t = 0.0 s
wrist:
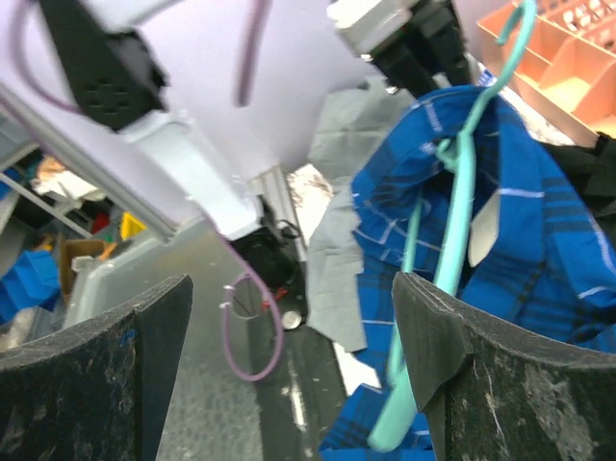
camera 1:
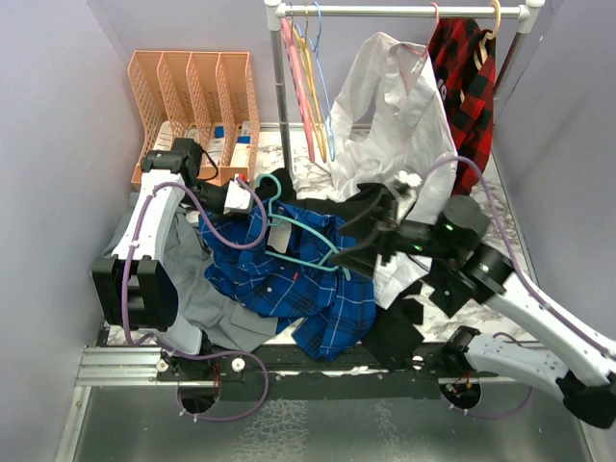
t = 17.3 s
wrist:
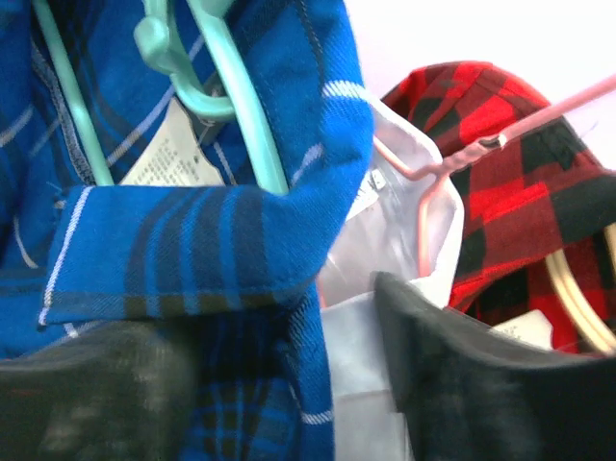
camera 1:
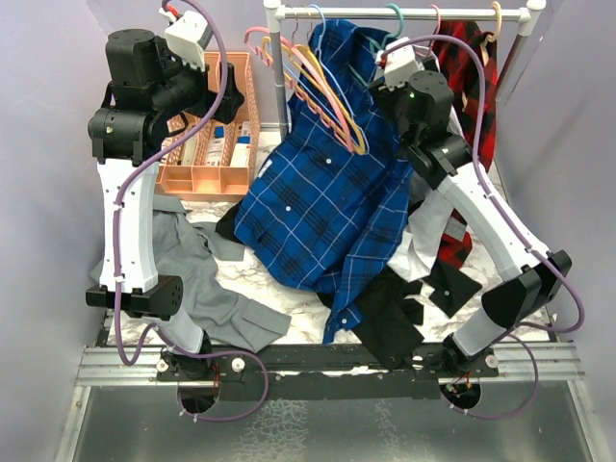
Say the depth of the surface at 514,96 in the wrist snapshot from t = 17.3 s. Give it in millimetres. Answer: Approximately 247 millimetres.
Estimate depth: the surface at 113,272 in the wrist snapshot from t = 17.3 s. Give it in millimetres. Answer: Approximately 100 millimetres.
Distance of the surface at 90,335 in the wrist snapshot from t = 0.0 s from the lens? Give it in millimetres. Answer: Approximately 84 millimetres.
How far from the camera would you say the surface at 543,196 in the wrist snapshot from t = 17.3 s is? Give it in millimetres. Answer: Approximately 203 millimetres.
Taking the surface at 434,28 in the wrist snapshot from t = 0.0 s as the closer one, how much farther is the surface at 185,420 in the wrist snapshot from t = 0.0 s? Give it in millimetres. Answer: Approximately 277 millimetres.
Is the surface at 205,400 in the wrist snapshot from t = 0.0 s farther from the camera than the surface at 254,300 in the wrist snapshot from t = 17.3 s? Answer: Yes.
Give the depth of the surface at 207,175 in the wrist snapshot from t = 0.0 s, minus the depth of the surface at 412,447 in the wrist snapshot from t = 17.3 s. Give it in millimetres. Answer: 336 millimetres.
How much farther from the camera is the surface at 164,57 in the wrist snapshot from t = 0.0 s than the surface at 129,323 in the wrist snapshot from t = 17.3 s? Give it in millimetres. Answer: 533 millimetres.
